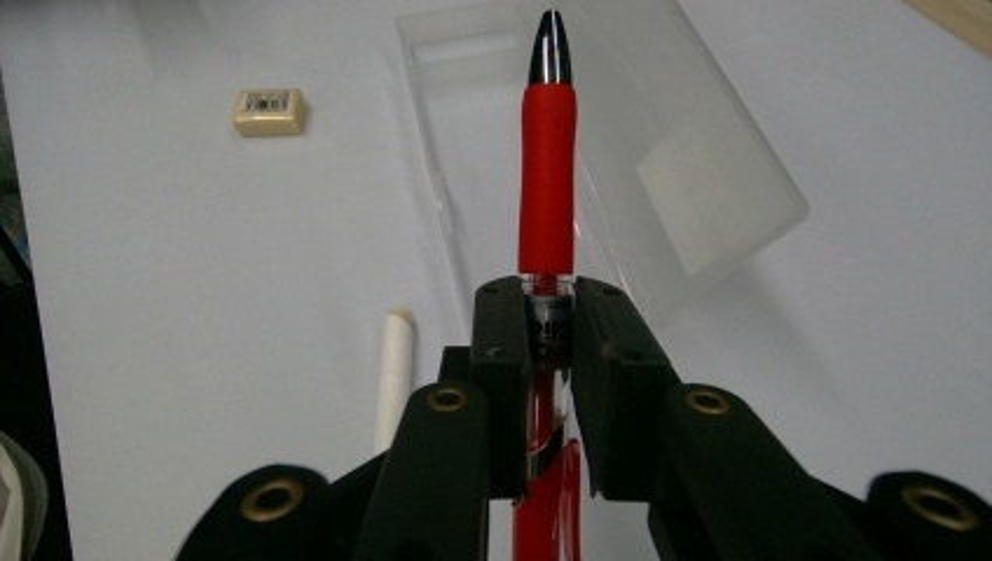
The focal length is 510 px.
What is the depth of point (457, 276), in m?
0.226
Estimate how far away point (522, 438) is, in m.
0.075
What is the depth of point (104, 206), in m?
0.247
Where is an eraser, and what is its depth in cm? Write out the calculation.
Position in the image: (270, 111)
Edges: (235, 113), (305, 113)
Size in pixels = 305 − 235 = 70 px
Actual size ≈ 3.4 cm
Distance = focal length × actual size ÷ size in pixels = 510 × 3.4 ÷ 70 = 24.8 cm
